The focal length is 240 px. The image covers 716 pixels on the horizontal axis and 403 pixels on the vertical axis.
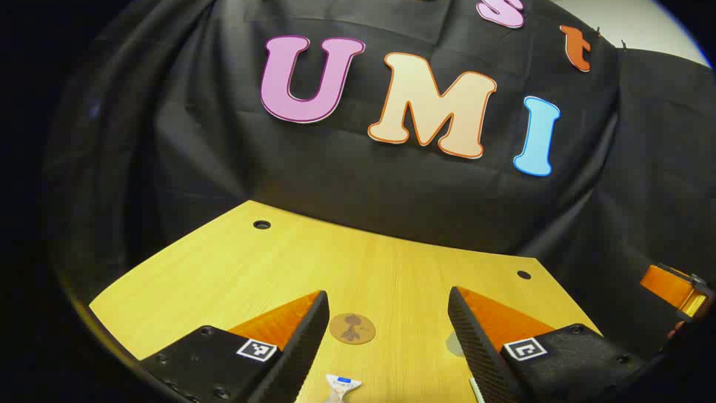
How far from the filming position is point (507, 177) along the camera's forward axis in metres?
0.638

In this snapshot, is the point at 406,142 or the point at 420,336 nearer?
the point at 420,336

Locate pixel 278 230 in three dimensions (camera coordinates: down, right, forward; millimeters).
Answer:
(96, -232, 653)

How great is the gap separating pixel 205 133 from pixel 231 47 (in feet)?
1.170

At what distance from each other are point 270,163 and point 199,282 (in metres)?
0.458

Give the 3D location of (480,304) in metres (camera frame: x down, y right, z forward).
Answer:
(0.067, 0.066, 0.109)

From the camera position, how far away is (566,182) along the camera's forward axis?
0.595 metres

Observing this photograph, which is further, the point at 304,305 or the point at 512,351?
the point at 304,305

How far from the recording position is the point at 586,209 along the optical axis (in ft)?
1.839

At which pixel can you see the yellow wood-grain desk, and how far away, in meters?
(228,268), 0.447 meters

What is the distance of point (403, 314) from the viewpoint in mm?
426

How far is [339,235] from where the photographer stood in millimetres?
701

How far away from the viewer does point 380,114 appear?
0.624m

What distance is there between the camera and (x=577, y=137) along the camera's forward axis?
542 mm

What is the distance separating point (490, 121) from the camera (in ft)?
1.965

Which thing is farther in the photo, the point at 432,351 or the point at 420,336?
the point at 420,336

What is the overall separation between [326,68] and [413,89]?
0.261 metres

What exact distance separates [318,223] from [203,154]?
481mm
